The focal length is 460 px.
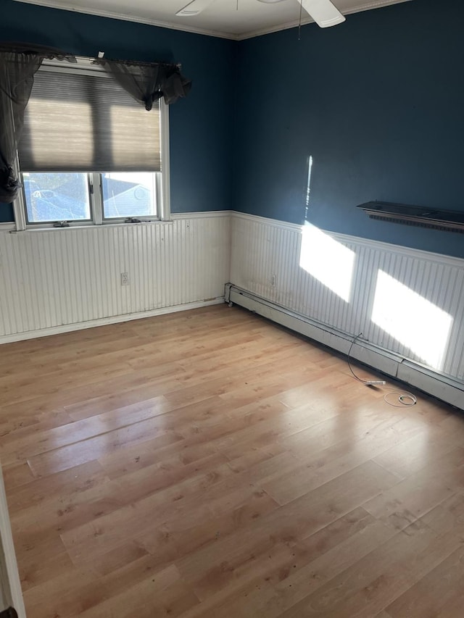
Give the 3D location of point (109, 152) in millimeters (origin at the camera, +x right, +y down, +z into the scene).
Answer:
(-1050, -1338, 3893)

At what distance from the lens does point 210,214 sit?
4.68 m

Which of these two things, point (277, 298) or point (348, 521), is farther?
point (277, 298)

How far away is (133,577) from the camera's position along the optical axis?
5.96ft

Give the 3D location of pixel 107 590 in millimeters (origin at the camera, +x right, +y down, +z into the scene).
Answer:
(-479, 1085, 1757)

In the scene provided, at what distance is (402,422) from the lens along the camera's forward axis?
290 cm

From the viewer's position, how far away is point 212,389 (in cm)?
323

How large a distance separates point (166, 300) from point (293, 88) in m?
2.28

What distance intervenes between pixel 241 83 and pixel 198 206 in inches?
48.8

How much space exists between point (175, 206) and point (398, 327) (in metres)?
2.37

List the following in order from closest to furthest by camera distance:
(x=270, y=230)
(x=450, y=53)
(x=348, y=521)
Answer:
(x=348, y=521) → (x=450, y=53) → (x=270, y=230)

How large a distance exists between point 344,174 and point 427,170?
2.33 ft

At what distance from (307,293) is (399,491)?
2.09 m

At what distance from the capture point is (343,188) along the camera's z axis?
3598 millimetres

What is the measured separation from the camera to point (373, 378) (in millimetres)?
3457

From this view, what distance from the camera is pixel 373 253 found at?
3428mm

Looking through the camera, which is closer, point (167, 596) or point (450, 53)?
point (167, 596)

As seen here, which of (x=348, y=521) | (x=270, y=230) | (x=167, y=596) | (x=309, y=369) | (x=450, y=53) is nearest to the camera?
(x=167, y=596)

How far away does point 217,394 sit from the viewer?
3160 millimetres

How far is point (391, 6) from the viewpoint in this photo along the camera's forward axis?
3018mm

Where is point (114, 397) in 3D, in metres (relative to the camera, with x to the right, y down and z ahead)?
(-0.79, 0.60, 3.09)

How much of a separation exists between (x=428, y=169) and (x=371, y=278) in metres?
0.87

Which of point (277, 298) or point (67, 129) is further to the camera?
point (277, 298)
